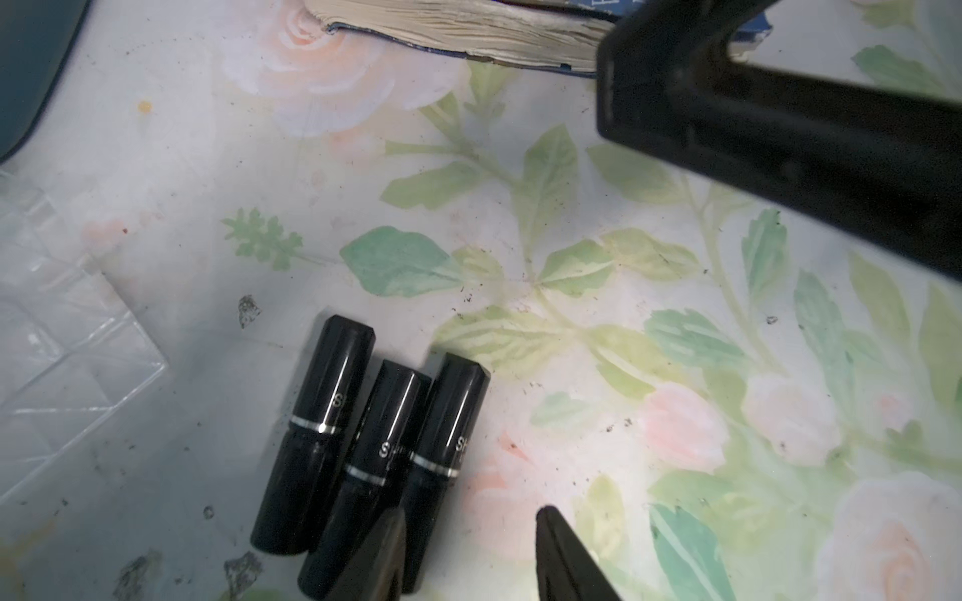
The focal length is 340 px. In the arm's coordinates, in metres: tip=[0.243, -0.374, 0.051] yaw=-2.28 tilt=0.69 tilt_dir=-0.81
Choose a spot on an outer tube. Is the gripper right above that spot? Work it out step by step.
Outer tube: pixel (450, 447)
Where the gripper would land: (461, 481)
Offset right in the picture: about -0.005 m
Offset up in the picture: about 0.015 m
Picture right, in the arm's axes = (cos(yaw), sin(yaw)) = (cos(-2.28), sin(-2.28)) = (-0.651, -0.759)
Picture up, in the arm's axes = (-sin(yaw), cos(yaw)) = (0.759, -0.651)
Move = offset right * picture right + offset up * picture up = -0.005 * (-0.651, -0.759) + 0.015 * (0.759, -0.651) = (0.015, -0.006) m
New position = tip + move = (0.243, -0.374) + (0.015, -0.006) = (0.258, -0.380) m
Distance to move = sqrt(0.015^2 + (-0.006)^2) = 0.016 m
Lined up (within 0.02 m)? 0.016 < 0.02, so yes
